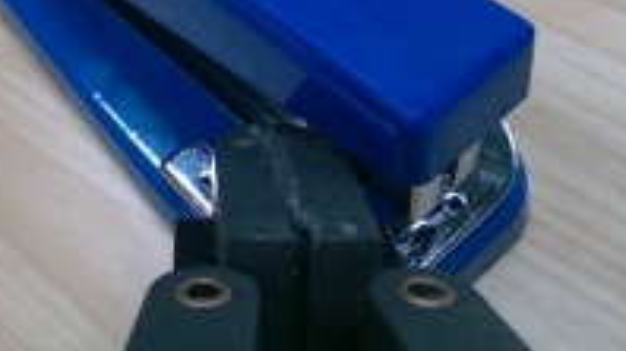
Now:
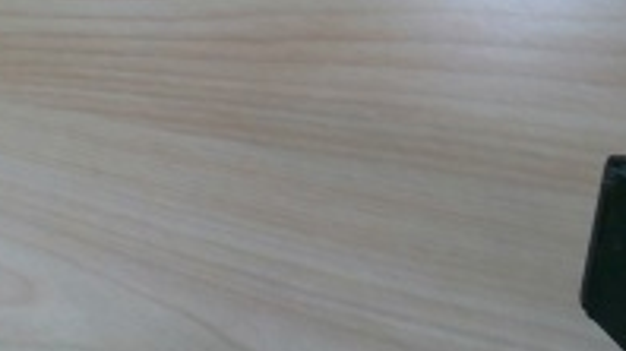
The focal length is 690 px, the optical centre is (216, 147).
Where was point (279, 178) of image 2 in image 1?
out of view
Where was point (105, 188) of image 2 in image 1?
out of view
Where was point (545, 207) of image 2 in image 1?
out of view
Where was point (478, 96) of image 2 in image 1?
out of view
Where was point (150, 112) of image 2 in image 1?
out of view
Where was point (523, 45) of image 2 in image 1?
out of view
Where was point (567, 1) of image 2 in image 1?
out of view
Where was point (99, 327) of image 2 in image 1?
out of view
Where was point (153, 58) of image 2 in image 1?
out of view
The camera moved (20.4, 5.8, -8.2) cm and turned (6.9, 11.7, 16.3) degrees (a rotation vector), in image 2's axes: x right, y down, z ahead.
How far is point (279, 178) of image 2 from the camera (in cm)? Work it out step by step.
In image 1: out of view, so can't triangulate
Depth by eye ≈ 15.4 cm
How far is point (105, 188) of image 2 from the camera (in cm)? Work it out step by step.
In image 1: out of view, so can't triangulate
Depth by eye ≈ 15.8 cm
